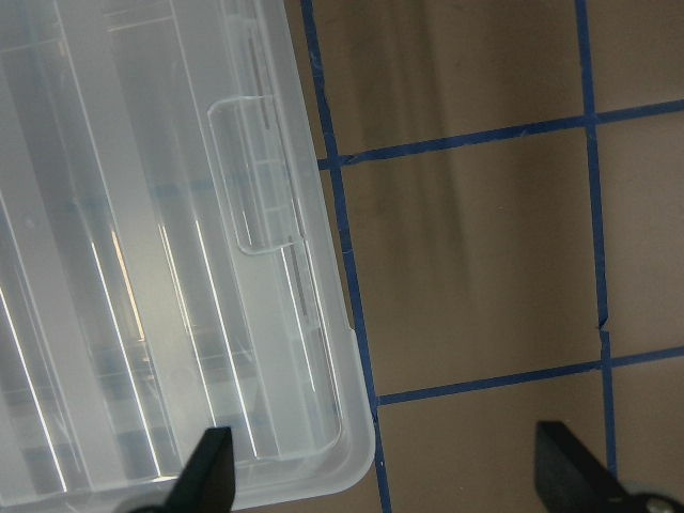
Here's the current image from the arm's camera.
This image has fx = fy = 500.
camera distance: point column 423, row 37 less than point column 401, row 456? Answer: yep
Camera distance of point column 493, row 70 in cm? Roughly is fine. Just the number. Answer: 44
I want to know how far point column 336, row 299 is from the camera. Report lengths in cm. Roughly is fine. Just the number. Answer: 30
Compute the depth of point column 479, row 17 in camera coordinates. Report lengths in cm. Roughly is fine. Just the number. Answer: 44
